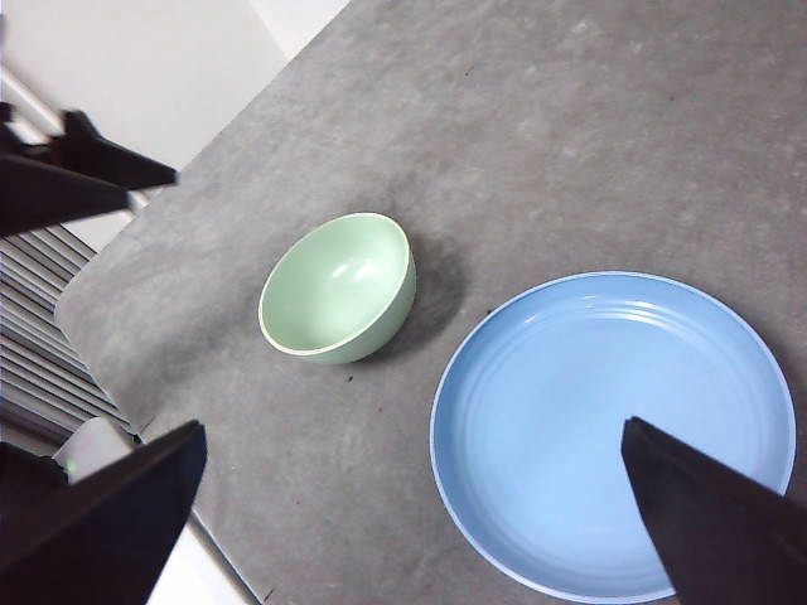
Q: From fingertips to the blue plate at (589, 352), what's the distance? Round it.
A: 27 cm.
Q: The green bowl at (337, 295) — depth? Round it.
A: 51 cm.
Q: Say whether the arm needs to shift left or right to align with the green bowl.
A: Left.
